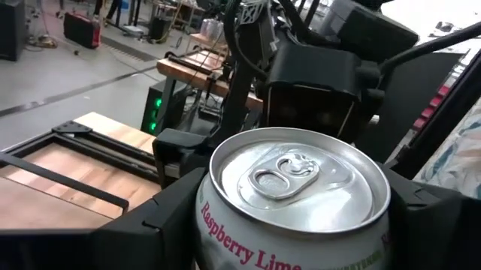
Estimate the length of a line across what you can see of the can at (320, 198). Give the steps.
True span ≈ 5.9 cm
Opposite edges: (196, 198), (389, 198)
Span in pixels = 389 - 196 = 193 px
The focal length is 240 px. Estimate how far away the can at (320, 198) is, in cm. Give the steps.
Distance from the camera = focal length × true span / span in pixels = 240 × 5.9 / 193 = 7.3 cm
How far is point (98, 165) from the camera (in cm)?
55.0
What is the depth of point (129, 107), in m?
2.614
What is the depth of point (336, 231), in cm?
6.0
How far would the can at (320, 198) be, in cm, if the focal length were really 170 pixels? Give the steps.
Distance from the camera = focal length × true span / span in pixels = 170 × 5.9 / 193 = 5.2 cm
